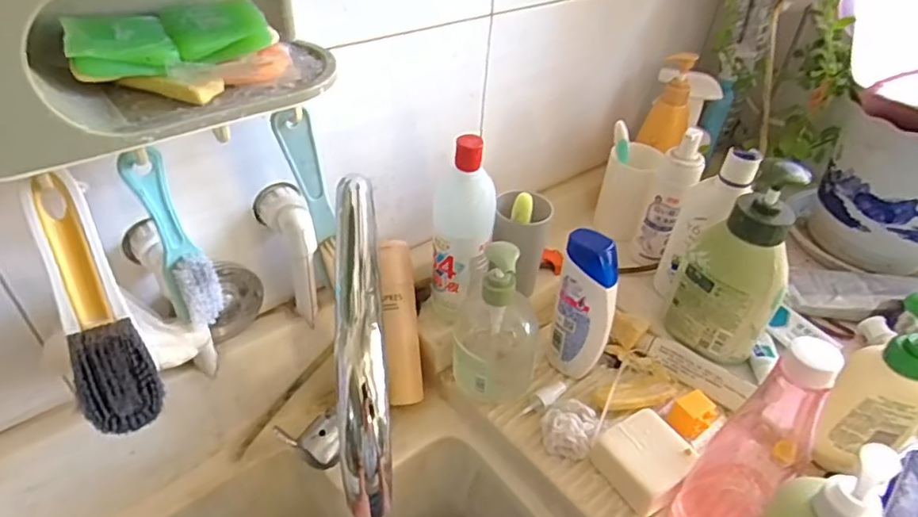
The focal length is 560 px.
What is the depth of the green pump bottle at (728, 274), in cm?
56.5
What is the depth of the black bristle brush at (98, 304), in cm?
37.0
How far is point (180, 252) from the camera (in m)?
0.400
